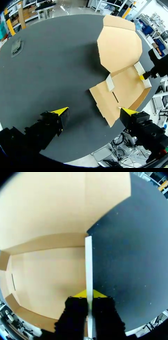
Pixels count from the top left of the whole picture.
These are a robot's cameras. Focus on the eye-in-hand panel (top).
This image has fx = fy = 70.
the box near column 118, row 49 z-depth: 7.2 in
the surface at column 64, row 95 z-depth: 8.2 in
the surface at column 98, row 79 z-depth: 9.4 in
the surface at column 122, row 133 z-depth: 31.3 in
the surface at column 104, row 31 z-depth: 5.8 in
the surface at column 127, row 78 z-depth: 10.2 in
